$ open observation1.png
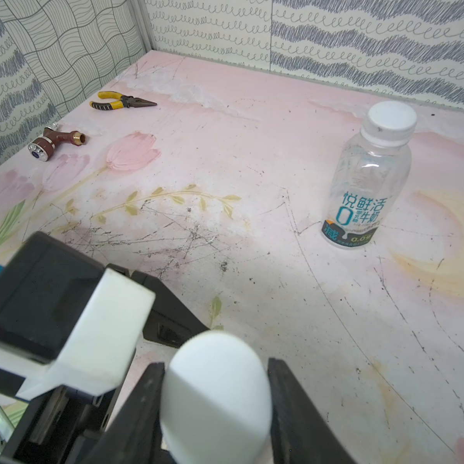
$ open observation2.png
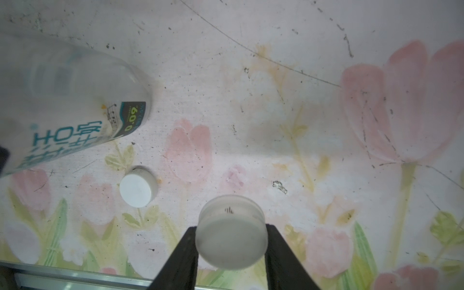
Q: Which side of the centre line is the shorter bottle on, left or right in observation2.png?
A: Left.
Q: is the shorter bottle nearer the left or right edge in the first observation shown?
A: Right.
